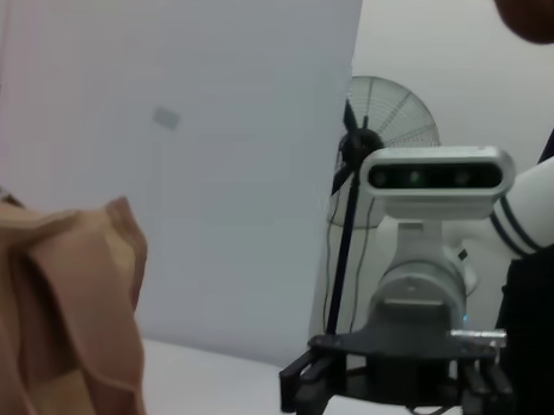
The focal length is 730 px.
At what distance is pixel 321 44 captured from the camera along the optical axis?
84.8 centimetres

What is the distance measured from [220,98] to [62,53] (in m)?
0.191

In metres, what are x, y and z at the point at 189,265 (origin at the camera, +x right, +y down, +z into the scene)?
(-0.107, 0.071, 0.884)

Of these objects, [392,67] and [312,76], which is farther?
[392,67]

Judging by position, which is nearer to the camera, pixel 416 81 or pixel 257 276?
pixel 257 276

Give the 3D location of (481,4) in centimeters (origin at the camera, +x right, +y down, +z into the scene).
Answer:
(85.5, -85.2, 306.7)

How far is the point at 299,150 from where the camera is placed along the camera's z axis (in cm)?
86.5

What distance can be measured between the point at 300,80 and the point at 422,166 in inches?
16.80

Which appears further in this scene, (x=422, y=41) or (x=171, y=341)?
(x=422, y=41)

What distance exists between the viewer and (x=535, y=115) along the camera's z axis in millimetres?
3118

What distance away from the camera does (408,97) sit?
326.3cm

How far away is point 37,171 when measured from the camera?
87.3 cm

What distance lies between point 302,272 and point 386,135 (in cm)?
248.6

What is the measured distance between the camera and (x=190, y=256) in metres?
0.883

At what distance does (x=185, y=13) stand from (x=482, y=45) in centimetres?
249.5

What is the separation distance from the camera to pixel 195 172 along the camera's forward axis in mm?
868

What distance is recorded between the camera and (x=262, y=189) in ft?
2.858

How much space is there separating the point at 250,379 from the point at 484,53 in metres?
2.552

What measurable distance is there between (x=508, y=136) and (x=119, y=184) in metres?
2.566

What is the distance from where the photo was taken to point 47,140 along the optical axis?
86.7cm

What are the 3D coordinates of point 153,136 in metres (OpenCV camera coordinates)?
(-0.147, -0.085, 0.862)
